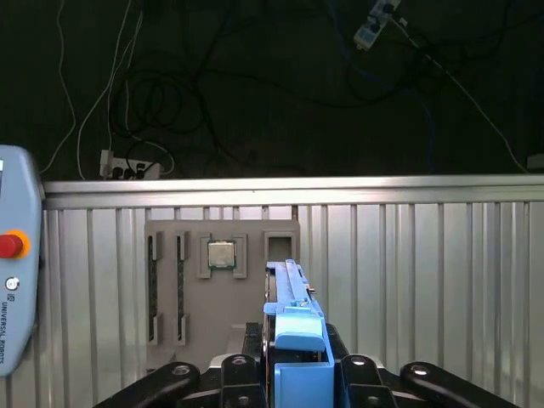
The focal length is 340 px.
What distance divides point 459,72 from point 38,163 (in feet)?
5.43

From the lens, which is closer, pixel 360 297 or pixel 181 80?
pixel 360 297

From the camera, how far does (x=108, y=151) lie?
4.124ft

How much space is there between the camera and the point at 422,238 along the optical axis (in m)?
0.45

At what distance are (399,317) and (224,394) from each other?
0.42 metres

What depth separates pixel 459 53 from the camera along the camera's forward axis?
4.135ft

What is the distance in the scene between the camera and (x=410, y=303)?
0.46 meters

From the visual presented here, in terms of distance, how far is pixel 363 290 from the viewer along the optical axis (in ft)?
1.49

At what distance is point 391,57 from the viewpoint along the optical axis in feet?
4.13

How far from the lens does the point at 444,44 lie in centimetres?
125.8

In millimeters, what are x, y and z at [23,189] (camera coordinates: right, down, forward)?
(-311, -23, 416)

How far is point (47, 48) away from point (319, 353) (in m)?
1.61

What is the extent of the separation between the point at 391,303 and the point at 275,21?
115.7cm

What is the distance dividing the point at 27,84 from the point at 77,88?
0.20 meters

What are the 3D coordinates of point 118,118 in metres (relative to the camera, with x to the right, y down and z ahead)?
(-0.587, -0.345, 1.278)

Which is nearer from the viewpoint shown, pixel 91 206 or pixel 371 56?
pixel 91 206

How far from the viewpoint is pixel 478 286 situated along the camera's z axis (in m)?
0.46

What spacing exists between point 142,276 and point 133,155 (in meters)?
0.94

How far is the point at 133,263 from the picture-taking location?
45.3 cm

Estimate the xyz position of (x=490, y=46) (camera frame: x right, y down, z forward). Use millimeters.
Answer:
(827, -616, 1260)

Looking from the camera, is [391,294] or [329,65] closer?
[391,294]
